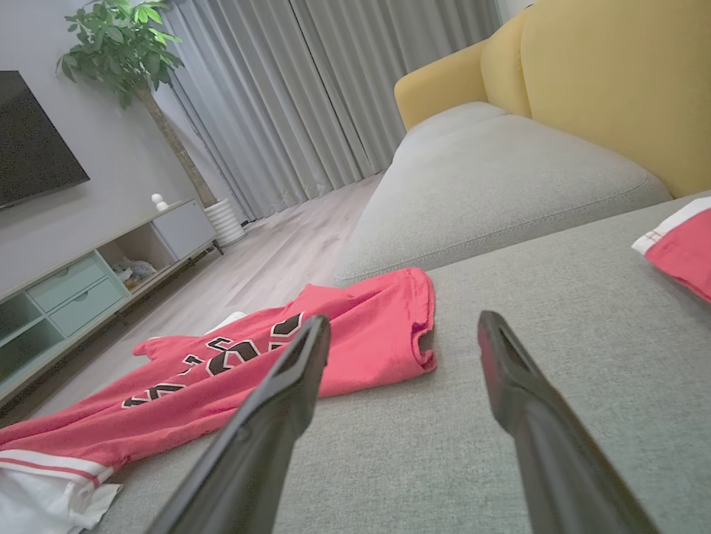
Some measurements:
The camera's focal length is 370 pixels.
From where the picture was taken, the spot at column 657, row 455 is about 0.4 ft away.
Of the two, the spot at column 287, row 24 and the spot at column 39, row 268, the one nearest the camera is the spot at column 39, row 268.
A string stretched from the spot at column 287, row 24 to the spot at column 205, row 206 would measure 5.6 ft.
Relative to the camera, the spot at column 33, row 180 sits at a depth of 7.5 ft.
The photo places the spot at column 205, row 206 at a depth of 11.1 ft.
